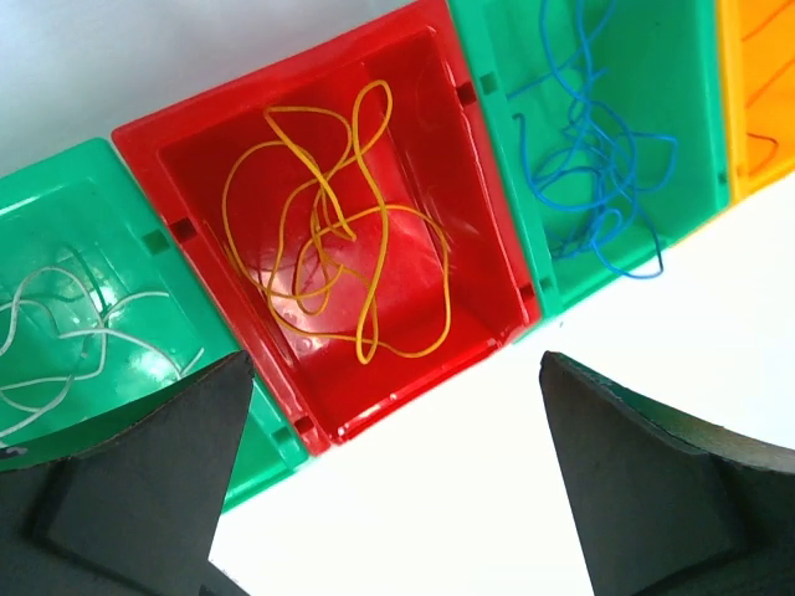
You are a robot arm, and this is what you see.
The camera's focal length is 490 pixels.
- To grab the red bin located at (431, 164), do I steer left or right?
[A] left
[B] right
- B
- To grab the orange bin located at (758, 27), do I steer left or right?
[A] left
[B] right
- B
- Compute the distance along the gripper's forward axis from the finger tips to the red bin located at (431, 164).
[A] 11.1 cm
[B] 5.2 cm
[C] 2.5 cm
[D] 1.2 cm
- A
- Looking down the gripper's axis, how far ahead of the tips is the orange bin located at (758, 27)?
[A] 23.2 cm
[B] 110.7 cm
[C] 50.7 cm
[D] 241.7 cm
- A
